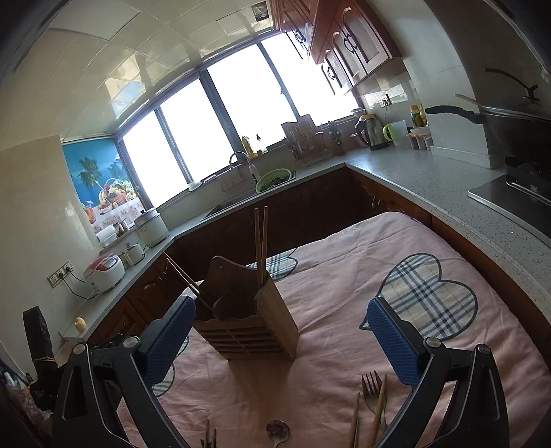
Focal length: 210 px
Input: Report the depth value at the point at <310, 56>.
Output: The depth of the point at <310, 56> is 1.27 meters.
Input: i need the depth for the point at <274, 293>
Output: The depth at the point at <274, 293> is 0.31 meters.
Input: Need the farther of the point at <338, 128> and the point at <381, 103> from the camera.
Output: Between the point at <338, 128> and the point at <381, 103>, the greater distance from the camera belongs to the point at <338, 128>.
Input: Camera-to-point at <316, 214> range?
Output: The depth at the point at <316, 214> is 1.44 meters.
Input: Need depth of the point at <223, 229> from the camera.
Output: In camera coordinates, the point at <223, 229> has a depth of 1.53 meters.
